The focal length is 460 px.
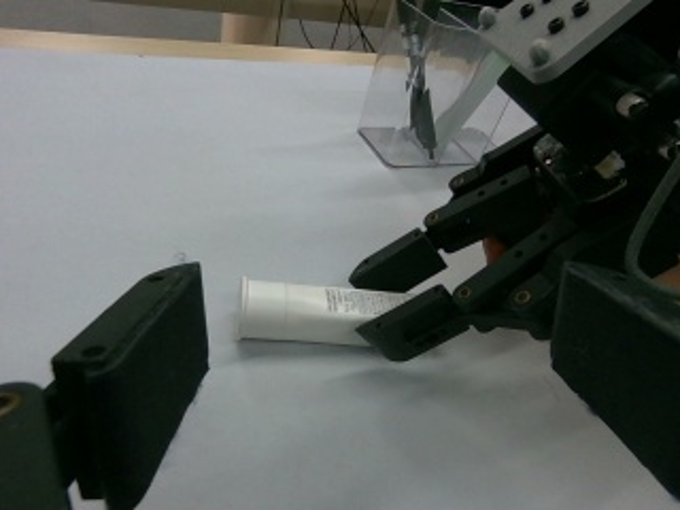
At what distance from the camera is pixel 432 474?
0.561ft

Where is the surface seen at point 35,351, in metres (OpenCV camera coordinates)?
(-0.113, 0.036, 0.171)

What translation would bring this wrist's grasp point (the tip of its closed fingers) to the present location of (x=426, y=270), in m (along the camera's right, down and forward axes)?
(0.029, 0.000, 0.099)

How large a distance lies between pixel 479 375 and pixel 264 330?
0.101 metres

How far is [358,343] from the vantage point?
0.203m

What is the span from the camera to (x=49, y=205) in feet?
0.751

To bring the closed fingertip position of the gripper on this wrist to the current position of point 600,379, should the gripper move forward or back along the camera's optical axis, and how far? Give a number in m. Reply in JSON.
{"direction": "back", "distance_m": 0.035}

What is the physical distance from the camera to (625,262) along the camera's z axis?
13.6cm

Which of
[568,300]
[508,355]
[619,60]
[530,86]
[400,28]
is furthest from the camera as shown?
[400,28]

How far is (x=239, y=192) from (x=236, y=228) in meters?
0.034

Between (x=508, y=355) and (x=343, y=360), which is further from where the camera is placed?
(x=508, y=355)

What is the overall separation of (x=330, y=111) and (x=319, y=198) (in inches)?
5.08

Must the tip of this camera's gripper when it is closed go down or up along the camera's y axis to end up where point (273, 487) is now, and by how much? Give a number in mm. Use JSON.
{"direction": "down", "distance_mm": 71}

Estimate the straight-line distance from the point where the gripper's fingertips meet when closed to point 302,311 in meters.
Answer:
0.080

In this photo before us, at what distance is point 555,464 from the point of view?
0.186m

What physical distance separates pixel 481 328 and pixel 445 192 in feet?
0.575

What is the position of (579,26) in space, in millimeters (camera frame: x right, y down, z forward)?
(69, -66, 132)

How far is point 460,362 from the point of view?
0.215 m

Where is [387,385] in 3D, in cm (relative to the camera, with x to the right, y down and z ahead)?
(2.0, 5.6, 19.6)

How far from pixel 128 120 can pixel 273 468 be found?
0.247m

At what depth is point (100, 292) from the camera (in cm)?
19.8

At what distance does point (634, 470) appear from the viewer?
193 millimetres

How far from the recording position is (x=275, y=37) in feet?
5.658

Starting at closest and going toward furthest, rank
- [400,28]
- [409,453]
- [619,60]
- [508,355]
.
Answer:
[619,60] → [409,453] → [508,355] → [400,28]

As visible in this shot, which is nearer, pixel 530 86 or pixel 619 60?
pixel 619 60

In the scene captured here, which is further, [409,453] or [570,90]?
[409,453]

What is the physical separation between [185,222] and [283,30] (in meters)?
1.700
